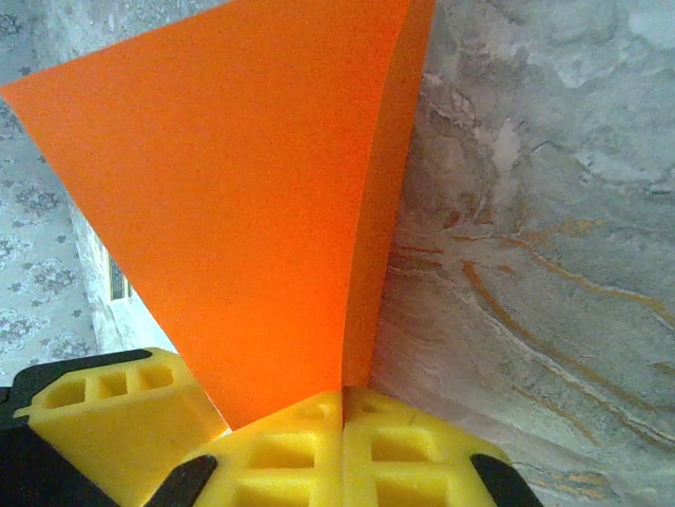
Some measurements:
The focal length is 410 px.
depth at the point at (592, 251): 7.4 centimetres
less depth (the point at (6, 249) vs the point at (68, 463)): the point at (68, 463)
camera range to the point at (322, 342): 10.3 centimetres
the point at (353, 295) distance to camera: 10.1 centimetres
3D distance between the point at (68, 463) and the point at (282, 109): 12.1 centimetres
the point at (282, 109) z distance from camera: 9.5 centimetres
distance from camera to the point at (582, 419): 8.1 centimetres
